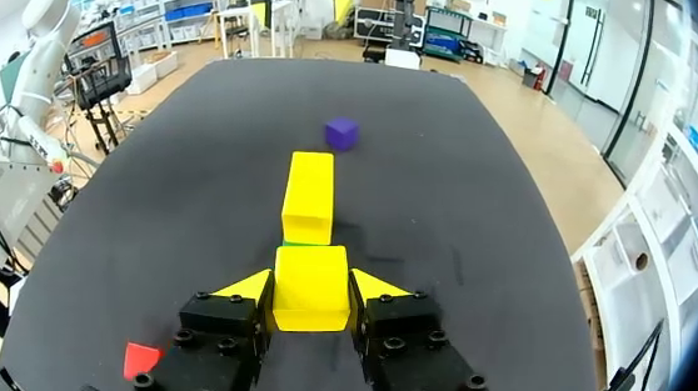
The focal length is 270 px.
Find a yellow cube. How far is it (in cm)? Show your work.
Pixel: (310, 179)
Edges: (285, 196), (333, 199)
Size in the image = sqrt((333 - 285)**2 + (199 - 196)**2) = 48 px
True size ~ 3.0 cm
Depth = focal length * true size / size in the image = 270 * 3.0 / 48 = 16.9 cm
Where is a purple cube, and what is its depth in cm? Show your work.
Pixel: (342, 130)
Edges: (325, 134), (358, 134)
Size in the image = 358 - 325 = 33 px
True size ~ 4.3 cm
Depth = focal length * true size / size in the image = 270 * 4.3 / 33 = 35.2 cm
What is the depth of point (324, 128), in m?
0.384
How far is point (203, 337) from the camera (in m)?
0.061
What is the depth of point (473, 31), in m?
3.329
